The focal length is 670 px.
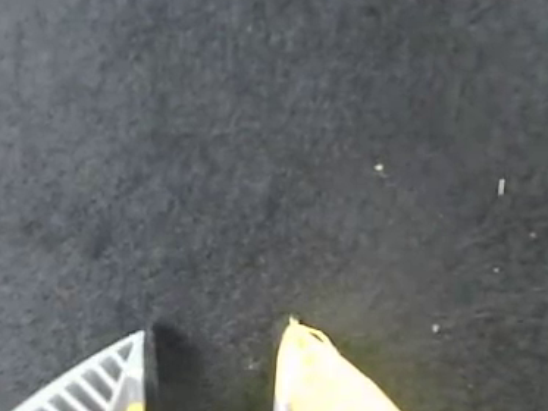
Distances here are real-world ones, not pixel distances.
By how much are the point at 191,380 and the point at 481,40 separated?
9.7 cm

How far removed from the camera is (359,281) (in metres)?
0.154

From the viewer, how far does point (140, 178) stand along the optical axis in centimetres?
14.7

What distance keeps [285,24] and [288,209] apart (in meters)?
0.039

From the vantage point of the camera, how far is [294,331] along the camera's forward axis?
150mm

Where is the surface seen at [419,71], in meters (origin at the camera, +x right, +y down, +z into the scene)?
(0.030, -0.028, 0.147)

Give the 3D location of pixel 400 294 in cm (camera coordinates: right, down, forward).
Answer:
(2.8, 2.0, 15.5)

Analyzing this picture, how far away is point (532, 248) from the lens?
15.5 cm

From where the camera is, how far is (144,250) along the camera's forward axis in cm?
15.0

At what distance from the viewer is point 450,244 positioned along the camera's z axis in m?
0.154

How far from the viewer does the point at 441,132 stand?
0.491ft

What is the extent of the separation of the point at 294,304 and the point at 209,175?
36 millimetres

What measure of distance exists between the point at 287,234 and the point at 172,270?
2.7cm

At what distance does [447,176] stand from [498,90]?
0.066 feet

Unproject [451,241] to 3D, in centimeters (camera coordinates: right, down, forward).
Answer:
(3.9, 0.8, 15.4)

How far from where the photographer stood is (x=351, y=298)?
15.5 centimetres

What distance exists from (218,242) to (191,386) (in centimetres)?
3.6

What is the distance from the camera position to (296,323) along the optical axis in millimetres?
153
